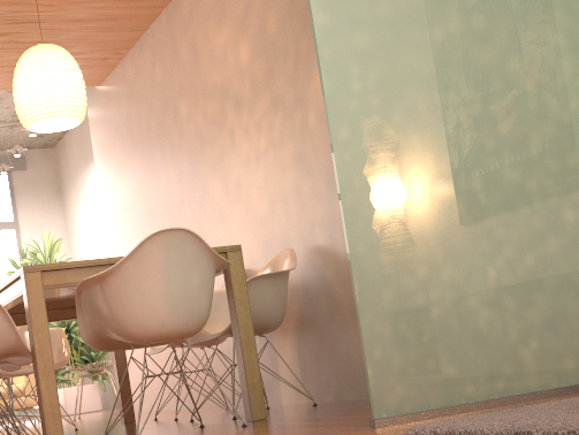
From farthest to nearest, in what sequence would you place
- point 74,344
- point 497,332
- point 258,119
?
point 74,344, point 258,119, point 497,332

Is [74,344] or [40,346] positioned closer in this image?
[40,346]

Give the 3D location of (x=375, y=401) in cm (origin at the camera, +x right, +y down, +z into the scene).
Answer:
(27, 58, 321)

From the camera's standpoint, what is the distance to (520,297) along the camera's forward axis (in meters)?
3.53

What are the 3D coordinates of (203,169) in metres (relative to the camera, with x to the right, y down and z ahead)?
(-0.58, -0.32, 6.83)

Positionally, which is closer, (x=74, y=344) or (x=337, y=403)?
(x=337, y=403)

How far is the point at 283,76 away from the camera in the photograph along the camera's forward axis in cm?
572

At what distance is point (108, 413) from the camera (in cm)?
936

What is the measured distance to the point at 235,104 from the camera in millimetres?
6302

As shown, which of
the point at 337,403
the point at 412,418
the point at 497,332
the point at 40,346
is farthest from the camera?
the point at 337,403

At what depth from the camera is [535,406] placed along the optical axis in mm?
2920

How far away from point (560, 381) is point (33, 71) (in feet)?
11.1

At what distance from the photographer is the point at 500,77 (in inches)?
144

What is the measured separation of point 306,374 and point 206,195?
1.63 metres

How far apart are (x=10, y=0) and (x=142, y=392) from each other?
3403 mm

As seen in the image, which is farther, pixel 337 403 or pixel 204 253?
pixel 337 403

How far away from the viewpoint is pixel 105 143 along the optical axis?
342 inches

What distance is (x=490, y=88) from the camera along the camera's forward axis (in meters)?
3.64

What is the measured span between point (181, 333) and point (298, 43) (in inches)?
77.4

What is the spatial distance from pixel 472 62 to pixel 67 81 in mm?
2721

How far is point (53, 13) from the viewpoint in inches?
271

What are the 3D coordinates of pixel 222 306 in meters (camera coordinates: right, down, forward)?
(-0.37, 0.50, 5.66)

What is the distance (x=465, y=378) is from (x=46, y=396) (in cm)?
180
